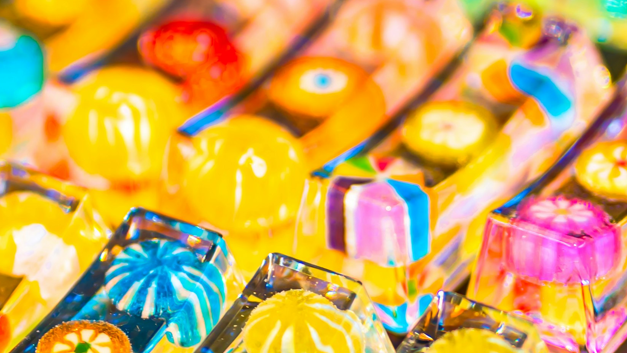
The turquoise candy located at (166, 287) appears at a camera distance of 603 mm.
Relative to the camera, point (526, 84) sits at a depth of 632 mm.
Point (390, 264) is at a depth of 619 mm.
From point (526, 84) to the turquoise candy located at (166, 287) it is 66 mm.
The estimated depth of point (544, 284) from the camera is 612 mm.
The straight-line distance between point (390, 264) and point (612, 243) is 32 mm.
